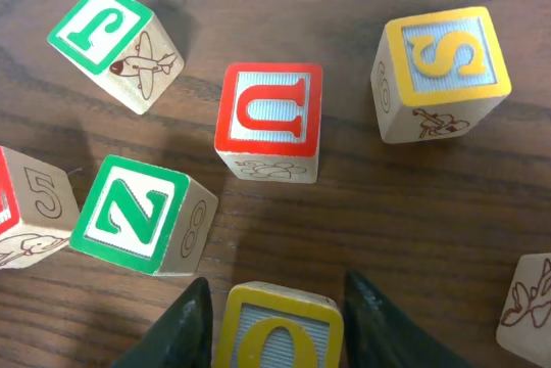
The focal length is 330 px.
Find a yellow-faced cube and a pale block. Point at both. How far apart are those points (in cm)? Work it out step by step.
Yellow-faced cube: at (283, 321), depth ≈ 8.0 cm
Pale block: at (548, 331), depth ≈ 7.9 cm
Offset across the image ≈ 6.4 cm
Depth offset = 8.0 - 7.9 = 0.1 cm
Total distance = √(offset across the image² + depth offset²) = √(6.4² + 0.1²) = 6.4 cm
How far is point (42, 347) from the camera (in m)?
0.118
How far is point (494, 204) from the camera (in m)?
0.111
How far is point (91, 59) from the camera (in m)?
0.111
